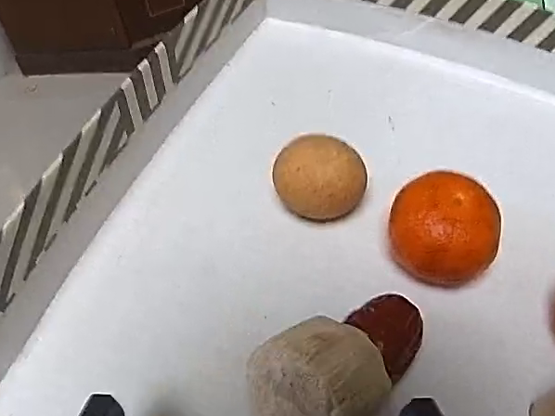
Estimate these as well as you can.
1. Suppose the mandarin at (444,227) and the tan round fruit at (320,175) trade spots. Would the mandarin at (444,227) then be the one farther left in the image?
yes
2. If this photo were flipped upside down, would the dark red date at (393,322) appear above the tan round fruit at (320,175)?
yes
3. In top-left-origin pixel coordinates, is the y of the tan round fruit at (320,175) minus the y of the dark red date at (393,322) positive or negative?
negative
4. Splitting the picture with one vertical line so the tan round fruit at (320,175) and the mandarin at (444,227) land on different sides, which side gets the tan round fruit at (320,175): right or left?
left
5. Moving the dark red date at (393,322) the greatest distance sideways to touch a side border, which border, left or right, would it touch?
left
